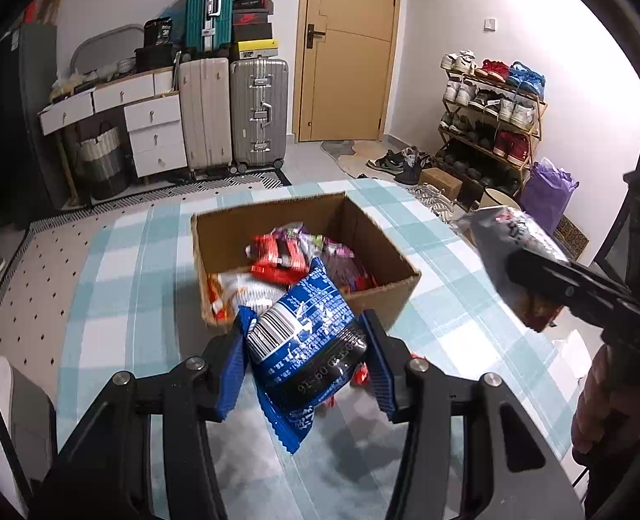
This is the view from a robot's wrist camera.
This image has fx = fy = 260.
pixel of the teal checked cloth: [115, 278]
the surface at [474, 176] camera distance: 157.6 centimeters.
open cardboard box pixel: [399, 286]
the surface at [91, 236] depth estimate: 117.0 centimeters.
